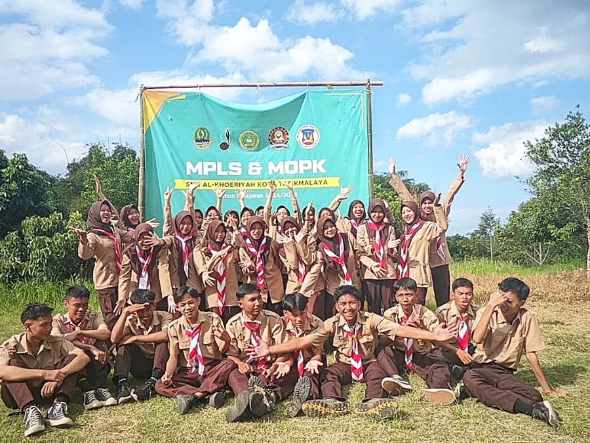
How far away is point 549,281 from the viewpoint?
1176cm

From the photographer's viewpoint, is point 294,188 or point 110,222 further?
point 294,188

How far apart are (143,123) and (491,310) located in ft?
18.3

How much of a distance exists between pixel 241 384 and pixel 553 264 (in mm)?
16562

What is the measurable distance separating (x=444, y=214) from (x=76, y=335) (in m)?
4.02

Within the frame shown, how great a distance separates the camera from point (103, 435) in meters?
3.66

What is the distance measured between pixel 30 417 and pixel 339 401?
2.27 m

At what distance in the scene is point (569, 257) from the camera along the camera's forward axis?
1945 centimetres

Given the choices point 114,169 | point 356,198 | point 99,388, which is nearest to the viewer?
point 99,388

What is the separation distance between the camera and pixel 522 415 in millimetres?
3957

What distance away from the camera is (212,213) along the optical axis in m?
6.59

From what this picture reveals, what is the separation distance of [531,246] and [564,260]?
43.7 inches

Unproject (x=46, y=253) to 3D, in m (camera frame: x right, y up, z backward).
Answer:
(-4.85, -0.61, -10.13)

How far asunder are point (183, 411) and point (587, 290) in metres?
8.24

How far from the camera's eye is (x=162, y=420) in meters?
3.91

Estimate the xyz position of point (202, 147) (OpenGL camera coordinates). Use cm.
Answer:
(-137, 108, -781)

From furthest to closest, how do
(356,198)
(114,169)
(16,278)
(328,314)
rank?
(114,169)
(16,278)
(356,198)
(328,314)

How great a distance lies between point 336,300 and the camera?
187 inches

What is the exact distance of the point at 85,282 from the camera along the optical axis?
10.5 m

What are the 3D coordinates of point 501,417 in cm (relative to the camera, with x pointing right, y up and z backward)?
(148, -141, -394)

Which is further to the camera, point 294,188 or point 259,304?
point 294,188

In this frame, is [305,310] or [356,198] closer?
[305,310]

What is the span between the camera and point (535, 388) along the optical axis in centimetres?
435
